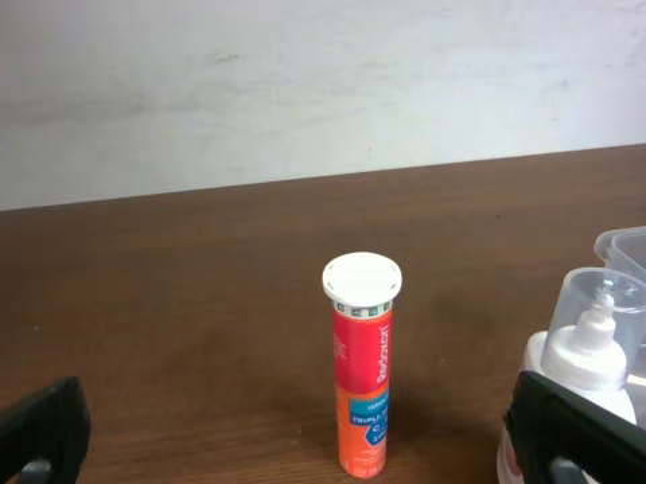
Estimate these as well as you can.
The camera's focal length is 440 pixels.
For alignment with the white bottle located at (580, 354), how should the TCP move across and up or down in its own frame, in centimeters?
right 12.0, then down 5.3
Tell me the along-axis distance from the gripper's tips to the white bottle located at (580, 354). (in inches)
3.0
